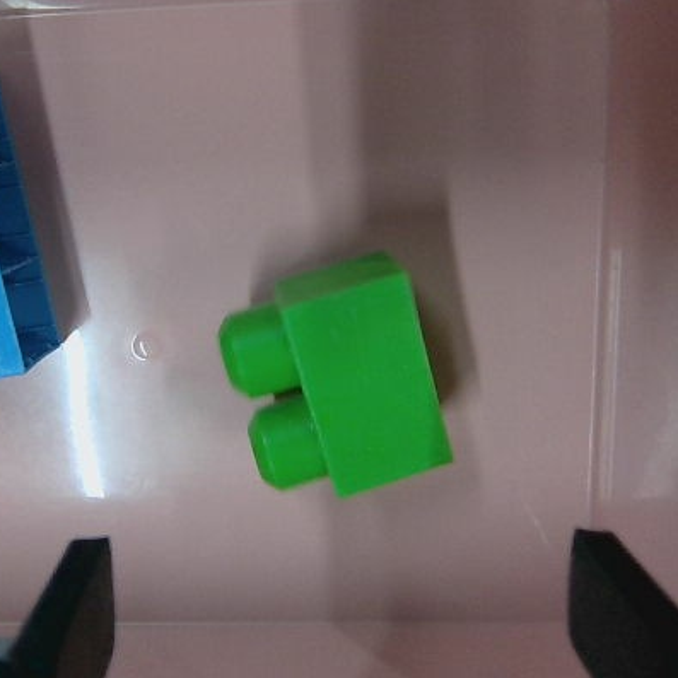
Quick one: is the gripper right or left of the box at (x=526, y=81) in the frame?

left

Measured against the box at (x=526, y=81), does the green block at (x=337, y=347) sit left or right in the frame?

left

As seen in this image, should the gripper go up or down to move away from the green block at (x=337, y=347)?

down

